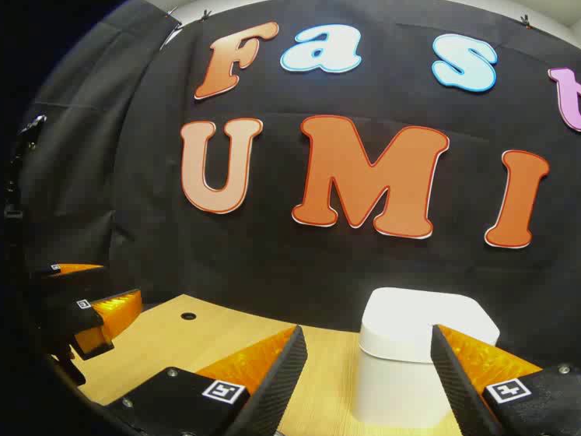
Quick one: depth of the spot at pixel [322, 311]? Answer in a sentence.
Looking through the camera, the spot at pixel [322, 311] is about 26.7 inches away.

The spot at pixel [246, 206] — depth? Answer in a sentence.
The camera depth at the spot at pixel [246, 206] is 26.5 inches.

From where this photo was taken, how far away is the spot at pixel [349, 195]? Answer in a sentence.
The photo places the spot at pixel [349, 195] at a depth of 22.7 inches.

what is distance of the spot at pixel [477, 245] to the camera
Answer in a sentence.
From the look of it, the spot at pixel [477, 245] is 19.8 inches from the camera.

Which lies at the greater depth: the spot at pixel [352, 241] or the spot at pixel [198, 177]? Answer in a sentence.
Between the spot at pixel [198, 177] and the spot at pixel [352, 241], the one that lies farther from the camera is the spot at pixel [198, 177].

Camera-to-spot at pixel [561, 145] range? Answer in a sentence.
From the viewpoint of this photo, the spot at pixel [561, 145] is 13.8 inches away.

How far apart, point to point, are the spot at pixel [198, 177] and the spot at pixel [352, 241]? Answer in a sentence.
The Euclidean distance from the spot at pixel [198, 177] to the spot at pixel [352, 241] measures 19.3 inches.

